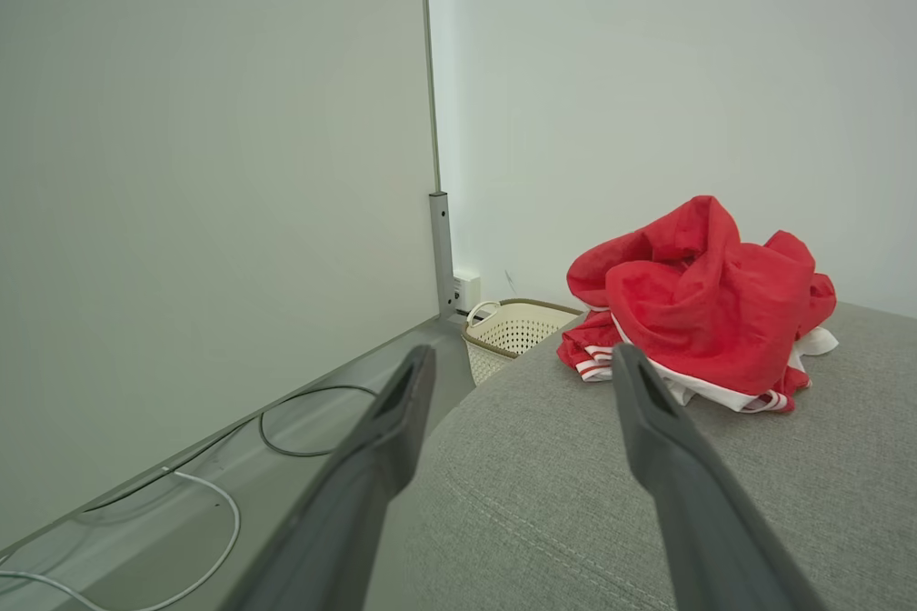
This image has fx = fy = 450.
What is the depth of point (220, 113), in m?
0.599
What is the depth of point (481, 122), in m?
0.937
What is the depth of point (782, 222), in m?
0.648
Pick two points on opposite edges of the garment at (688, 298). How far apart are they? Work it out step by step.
Physical size ≈ 20.1 cm
Opposite edges: (567, 280), (824, 319)
Size in pixels = √((824 - 567)² + (319 - 280)²) = 260 px
